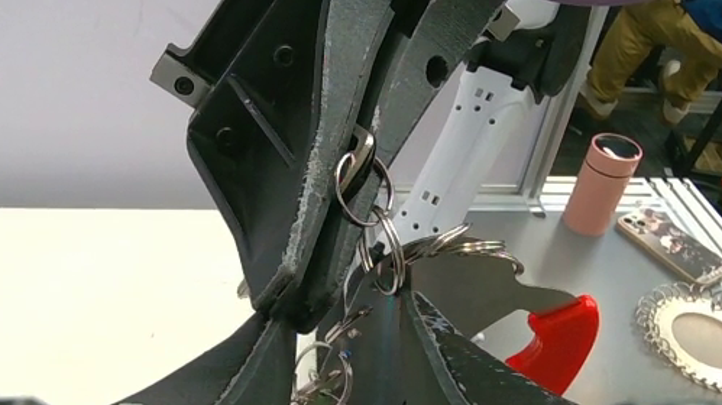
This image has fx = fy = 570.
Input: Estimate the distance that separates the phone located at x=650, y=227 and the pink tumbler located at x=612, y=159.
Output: Somewhere around 15.2 cm.
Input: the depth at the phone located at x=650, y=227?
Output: It's roughly 81.0 cm from the lens.
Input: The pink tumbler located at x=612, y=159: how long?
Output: Around 14.3 cm, longest side.
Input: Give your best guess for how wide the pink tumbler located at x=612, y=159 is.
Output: Something like 6.0 cm.
